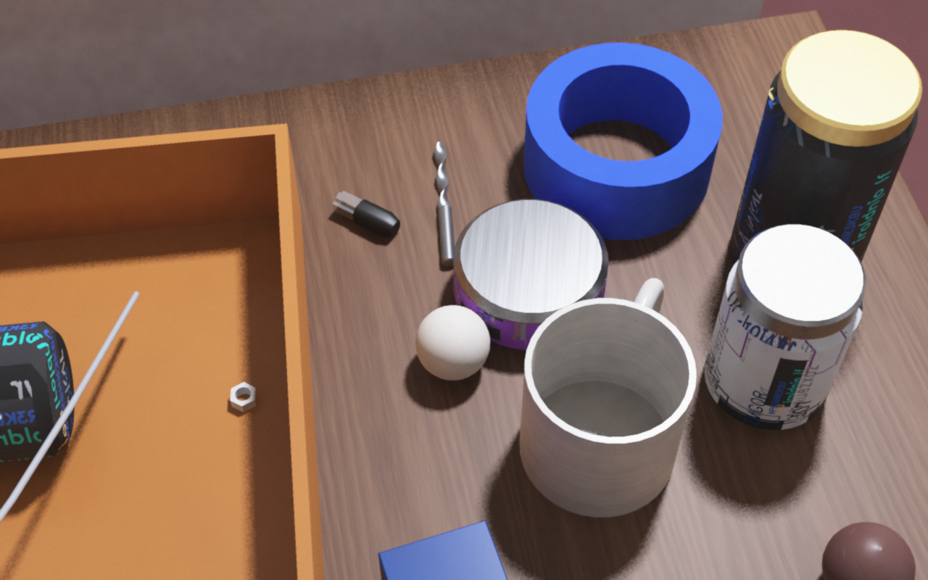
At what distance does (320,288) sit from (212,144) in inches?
3.97

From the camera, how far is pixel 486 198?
79.6 cm

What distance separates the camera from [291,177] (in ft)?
2.350

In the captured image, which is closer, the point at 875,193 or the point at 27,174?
the point at 875,193

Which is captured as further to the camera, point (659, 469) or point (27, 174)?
point (27, 174)

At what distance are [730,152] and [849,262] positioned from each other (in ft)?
0.621

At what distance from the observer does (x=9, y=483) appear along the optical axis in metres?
0.683

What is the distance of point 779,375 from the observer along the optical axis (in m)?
0.655

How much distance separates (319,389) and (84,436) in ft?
0.409

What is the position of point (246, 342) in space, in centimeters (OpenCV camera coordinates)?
(-12.0, 2.9, 73.3)

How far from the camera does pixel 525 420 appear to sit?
2.148 feet

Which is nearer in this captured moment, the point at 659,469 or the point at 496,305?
the point at 659,469

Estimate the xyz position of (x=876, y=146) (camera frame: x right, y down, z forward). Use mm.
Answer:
(200, -70, 648)

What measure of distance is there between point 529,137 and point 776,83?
0.506ft

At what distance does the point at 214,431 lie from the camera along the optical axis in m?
0.700

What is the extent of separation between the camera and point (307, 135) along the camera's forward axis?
2.708 feet

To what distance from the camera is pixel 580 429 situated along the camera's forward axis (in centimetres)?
69.9
